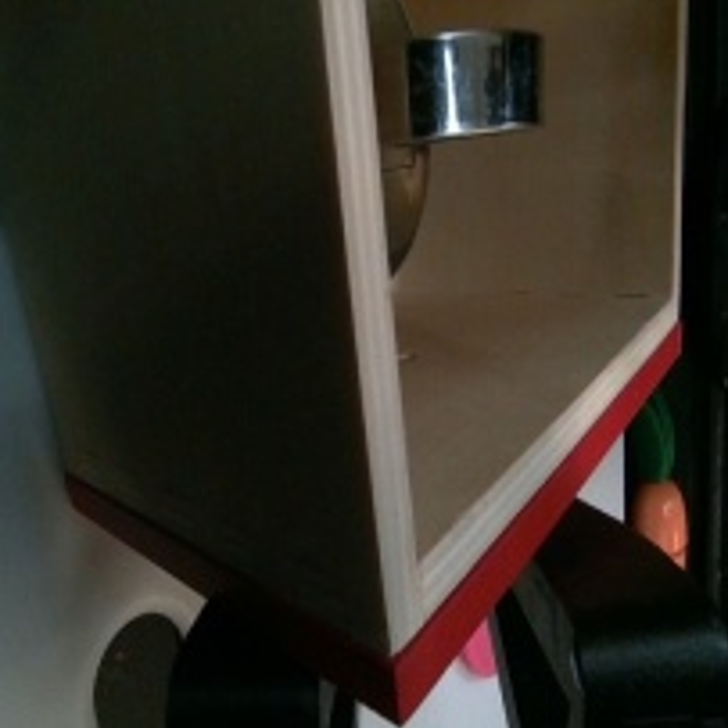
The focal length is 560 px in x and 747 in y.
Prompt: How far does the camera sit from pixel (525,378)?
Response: Depth: 9.6 cm.

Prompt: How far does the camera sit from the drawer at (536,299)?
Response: Depth: 12.8 cm.

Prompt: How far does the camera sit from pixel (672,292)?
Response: Depth: 11.1 cm.

